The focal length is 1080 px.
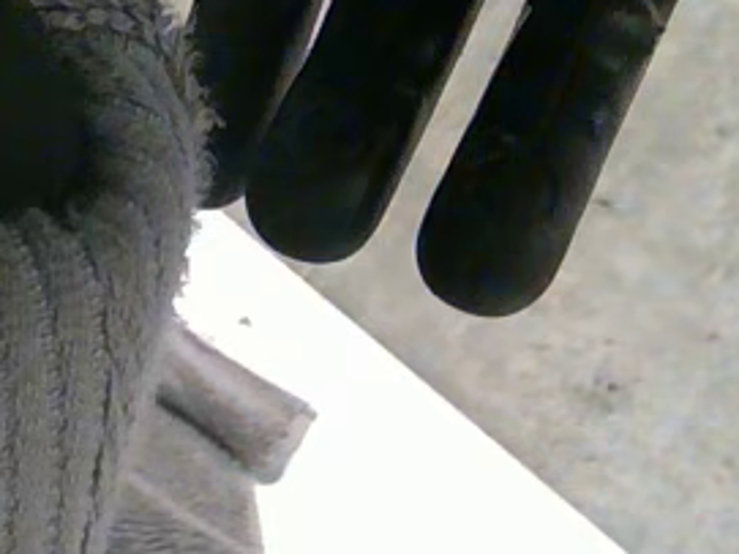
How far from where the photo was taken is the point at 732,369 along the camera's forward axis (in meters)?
0.712

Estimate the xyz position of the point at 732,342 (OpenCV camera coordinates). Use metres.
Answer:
(0.218, 0.040, 0.711)

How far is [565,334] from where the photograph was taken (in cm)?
74.0

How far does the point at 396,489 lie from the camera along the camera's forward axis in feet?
2.071

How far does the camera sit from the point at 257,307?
0.700 meters

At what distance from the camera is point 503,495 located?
0.698 m

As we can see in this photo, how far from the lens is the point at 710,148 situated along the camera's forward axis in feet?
2.331

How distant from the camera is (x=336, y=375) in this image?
0.686 m

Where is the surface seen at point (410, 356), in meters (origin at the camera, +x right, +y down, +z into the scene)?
(0.026, 0.055, 0.770)

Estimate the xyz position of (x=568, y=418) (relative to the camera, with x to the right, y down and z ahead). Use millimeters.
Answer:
(127, 93, 742)

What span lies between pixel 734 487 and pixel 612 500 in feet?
0.238

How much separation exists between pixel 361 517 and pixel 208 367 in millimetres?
182

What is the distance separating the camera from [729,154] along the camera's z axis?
2.321 feet

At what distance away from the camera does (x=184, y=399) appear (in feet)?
1.429
